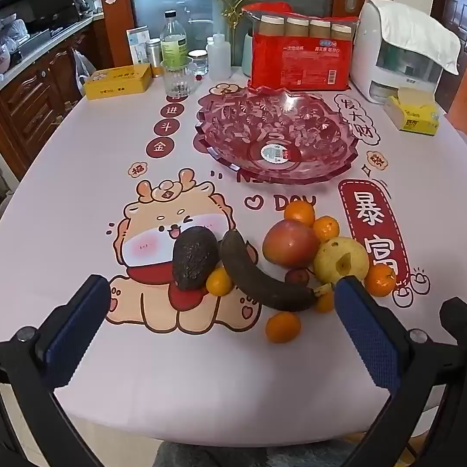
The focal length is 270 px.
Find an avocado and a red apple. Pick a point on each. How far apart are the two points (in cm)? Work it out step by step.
Avocado: pixel (195, 249), depth ≈ 30.6 cm
Red apple: pixel (291, 244), depth ≈ 30.2 cm
Gap in the image plane ≈ 11.2 cm
Depth gap = 30.6 − 30.2 = 0.4 cm
Total distance = √(gap in the image plane² + depth gap²) = √(11.2² + 0.4²) = 11.2 cm
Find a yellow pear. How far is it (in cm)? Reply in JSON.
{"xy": [340, 257], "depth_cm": 29.1}
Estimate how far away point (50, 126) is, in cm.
140.2
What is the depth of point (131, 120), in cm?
56.9
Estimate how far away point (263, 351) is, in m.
0.27
